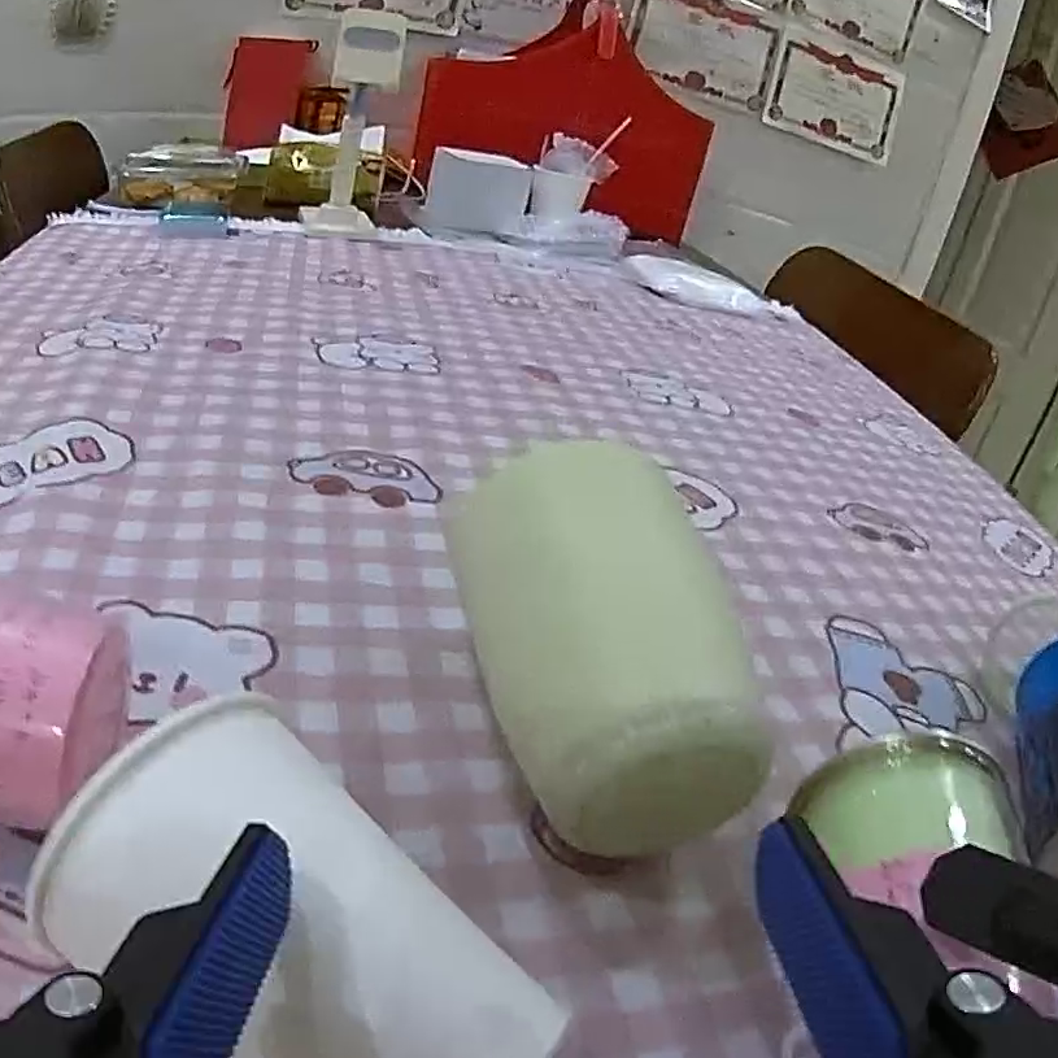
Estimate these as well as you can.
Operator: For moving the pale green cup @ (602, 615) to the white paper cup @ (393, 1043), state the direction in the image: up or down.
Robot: down
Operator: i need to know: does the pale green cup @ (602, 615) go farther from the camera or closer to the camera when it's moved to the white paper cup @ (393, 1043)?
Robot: closer
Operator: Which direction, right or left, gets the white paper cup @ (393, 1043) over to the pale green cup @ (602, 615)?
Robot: right
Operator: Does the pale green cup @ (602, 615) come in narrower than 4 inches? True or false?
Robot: True.
